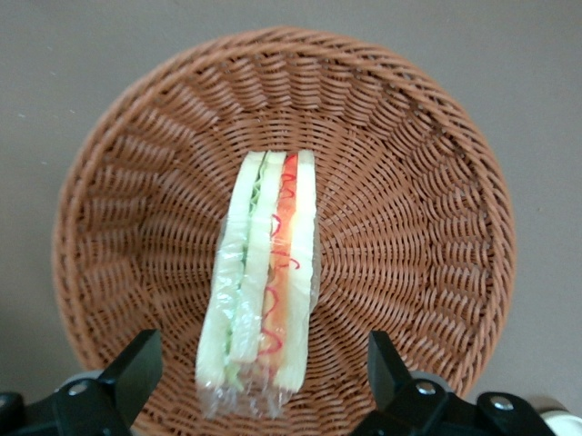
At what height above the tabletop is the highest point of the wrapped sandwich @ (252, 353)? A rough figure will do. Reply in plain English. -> The top of the wrapped sandwich @ (252, 353) is 13 cm above the tabletop.
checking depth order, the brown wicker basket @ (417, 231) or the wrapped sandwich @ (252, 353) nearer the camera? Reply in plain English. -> In the comparison between the brown wicker basket @ (417, 231) and the wrapped sandwich @ (252, 353), the closer to the camera is the wrapped sandwich.
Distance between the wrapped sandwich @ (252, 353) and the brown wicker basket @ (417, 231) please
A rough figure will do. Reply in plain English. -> The straight-line distance between the wrapped sandwich @ (252, 353) and the brown wicker basket @ (417, 231) is 17 cm.
